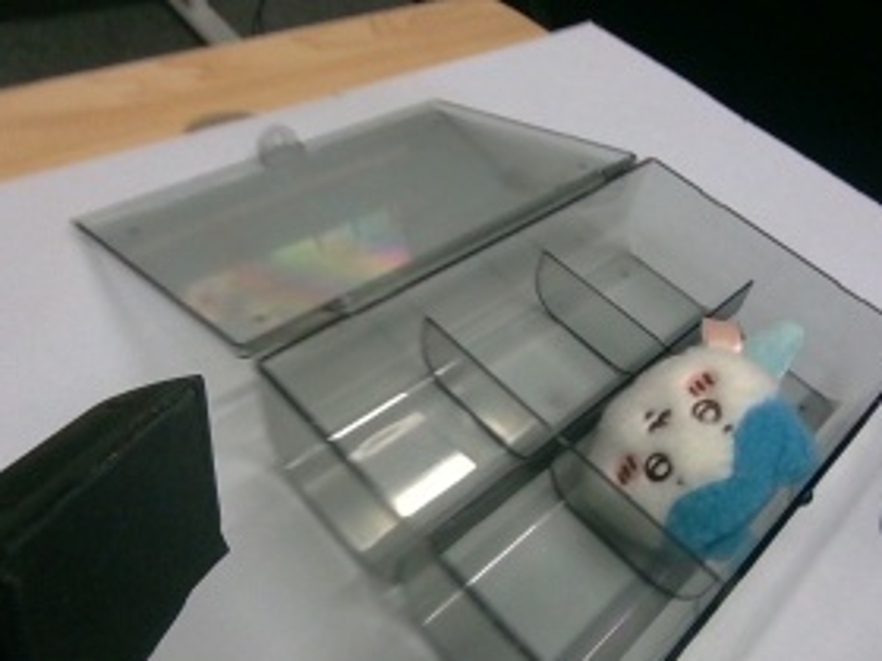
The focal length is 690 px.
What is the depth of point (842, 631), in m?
0.21
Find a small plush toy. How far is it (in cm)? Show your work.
Location: (700, 445)
Opposite edges: (662, 363), (787, 483)
Apparent size = √((787 − 662)² + (483 − 363)²) = 173 px
Physical size ≈ 4.9 cm
Depth = focal length × physical size / apparent size = 690 × 4.9 / 173 = 19.5 cm
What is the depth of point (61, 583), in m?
0.06
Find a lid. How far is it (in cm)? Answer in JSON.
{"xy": [281, 240], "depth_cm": 27.0}
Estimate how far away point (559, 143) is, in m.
0.30
